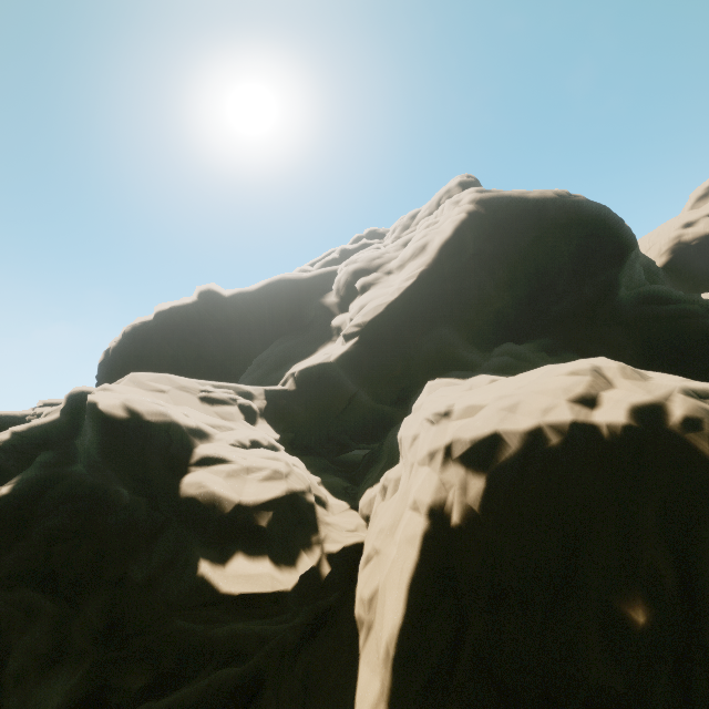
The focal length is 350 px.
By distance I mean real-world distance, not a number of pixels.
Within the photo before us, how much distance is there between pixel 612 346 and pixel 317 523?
56.5 ft

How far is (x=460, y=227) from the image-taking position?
22594mm

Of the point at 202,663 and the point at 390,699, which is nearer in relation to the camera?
the point at 390,699

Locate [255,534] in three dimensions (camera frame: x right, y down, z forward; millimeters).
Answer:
(-2209, 4011, 7898)

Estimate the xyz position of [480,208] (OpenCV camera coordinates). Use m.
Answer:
(8.50, -9.85, 23.97)

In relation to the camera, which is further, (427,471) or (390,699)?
(427,471)

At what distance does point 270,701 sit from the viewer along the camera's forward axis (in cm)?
1132

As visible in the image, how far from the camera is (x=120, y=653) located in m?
7.70

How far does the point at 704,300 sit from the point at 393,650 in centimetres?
2561

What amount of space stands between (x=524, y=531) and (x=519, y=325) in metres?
15.4

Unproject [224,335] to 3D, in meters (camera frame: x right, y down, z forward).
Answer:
(-12.19, -1.81, 33.19)

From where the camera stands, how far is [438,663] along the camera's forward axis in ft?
21.5

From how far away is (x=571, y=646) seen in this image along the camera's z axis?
19.2 feet

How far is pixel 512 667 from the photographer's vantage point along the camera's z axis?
623 centimetres

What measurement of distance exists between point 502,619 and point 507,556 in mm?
1083

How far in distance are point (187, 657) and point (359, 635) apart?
13.3 feet

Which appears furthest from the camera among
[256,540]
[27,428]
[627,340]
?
[627,340]

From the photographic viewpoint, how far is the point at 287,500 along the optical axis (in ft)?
30.6

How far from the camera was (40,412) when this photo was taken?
12250 millimetres

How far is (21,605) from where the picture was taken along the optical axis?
338 inches

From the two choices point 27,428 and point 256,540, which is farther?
point 27,428

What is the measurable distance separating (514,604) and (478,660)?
3.96 feet

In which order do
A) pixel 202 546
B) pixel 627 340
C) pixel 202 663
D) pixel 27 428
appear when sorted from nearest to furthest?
pixel 202 546 → pixel 202 663 → pixel 27 428 → pixel 627 340
